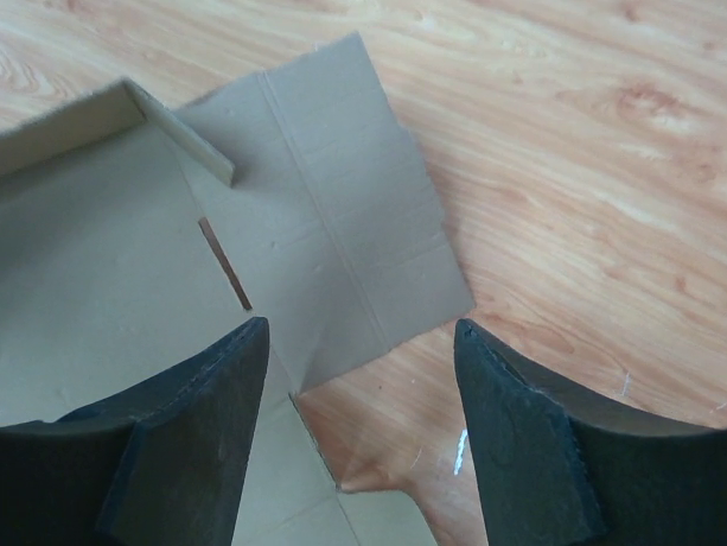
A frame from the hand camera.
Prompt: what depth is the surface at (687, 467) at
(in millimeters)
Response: approximately 47 mm

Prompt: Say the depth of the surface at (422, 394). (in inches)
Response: approximately 10.9 in

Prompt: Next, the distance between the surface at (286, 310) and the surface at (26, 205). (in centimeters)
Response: approximately 14.7 cm

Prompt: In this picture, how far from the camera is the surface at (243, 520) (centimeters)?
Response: approximately 27.0 cm

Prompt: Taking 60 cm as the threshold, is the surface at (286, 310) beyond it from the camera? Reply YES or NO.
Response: NO

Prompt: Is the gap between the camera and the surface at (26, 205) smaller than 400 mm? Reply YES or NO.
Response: YES

